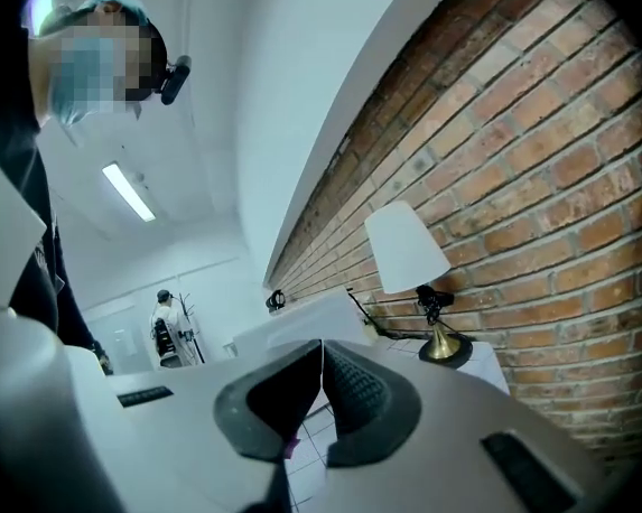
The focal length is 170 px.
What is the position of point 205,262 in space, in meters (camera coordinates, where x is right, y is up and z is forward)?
(-2.102, -0.109, 2.738)

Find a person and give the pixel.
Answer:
(169,322)

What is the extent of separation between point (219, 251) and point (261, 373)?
340.0 centimetres

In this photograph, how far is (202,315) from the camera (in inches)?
96.57

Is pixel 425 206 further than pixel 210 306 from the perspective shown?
No

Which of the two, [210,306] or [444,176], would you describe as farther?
[210,306]

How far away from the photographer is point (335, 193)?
67.2 cm

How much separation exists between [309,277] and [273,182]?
659 mm

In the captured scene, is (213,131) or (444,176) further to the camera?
(213,131)

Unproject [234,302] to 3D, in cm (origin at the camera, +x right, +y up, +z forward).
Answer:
(-151.4, -81.5, 272.8)

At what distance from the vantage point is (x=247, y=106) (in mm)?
959

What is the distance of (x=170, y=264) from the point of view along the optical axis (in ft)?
8.115

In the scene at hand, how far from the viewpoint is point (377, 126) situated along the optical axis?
1.335ft

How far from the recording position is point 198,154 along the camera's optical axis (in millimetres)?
1681

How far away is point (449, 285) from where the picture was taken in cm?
37.0

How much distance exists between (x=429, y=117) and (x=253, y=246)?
2341 millimetres

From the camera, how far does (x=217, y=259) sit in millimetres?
2844

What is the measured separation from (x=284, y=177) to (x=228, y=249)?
2750 millimetres
